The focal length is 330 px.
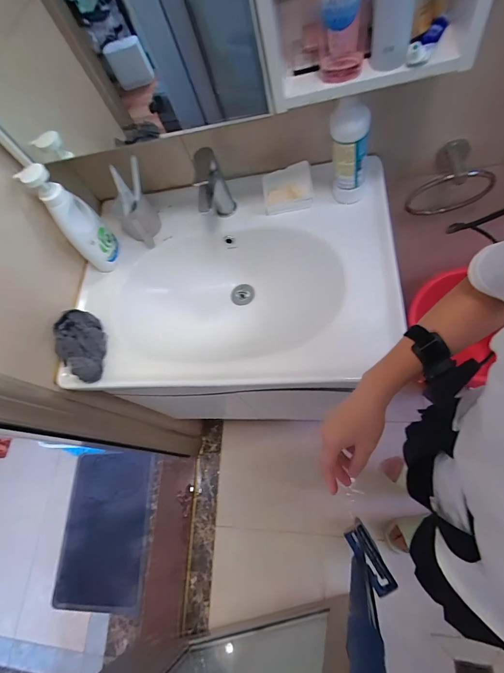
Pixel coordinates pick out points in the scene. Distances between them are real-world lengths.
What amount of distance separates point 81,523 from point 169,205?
1283 mm

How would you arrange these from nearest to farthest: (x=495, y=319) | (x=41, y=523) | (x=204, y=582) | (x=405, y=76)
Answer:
1. (x=495, y=319)
2. (x=405, y=76)
3. (x=204, y=582)
4. (x=41, y=523)

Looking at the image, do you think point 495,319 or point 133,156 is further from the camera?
point 133,156

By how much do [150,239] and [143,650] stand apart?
1.292 meters

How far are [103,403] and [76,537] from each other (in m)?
0.855

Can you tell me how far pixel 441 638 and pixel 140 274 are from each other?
130.1 cm

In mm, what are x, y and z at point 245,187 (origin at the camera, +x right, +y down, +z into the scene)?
(-14, -342, 763)

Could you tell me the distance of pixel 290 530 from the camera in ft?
3.849

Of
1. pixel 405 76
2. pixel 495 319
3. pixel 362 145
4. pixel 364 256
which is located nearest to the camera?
pixel 495 319

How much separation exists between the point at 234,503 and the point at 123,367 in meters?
0.841

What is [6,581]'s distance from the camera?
1350 mm

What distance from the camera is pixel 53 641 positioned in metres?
1.184

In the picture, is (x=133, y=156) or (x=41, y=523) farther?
(x=41, y=523)

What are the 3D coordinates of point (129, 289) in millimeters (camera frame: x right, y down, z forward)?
(-281, -108, 763)

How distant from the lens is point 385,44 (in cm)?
42.4

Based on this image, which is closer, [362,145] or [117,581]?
[362,145]

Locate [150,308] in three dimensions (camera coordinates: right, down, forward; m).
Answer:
(-0.240, -0.067, 0.785)

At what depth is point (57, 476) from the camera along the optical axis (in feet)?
4.944

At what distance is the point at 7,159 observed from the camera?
2.020ft

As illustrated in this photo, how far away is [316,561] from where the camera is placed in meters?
1.104

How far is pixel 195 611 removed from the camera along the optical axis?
1124mm

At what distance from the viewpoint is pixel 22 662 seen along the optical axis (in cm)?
119.4

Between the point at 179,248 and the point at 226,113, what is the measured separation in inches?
58.91
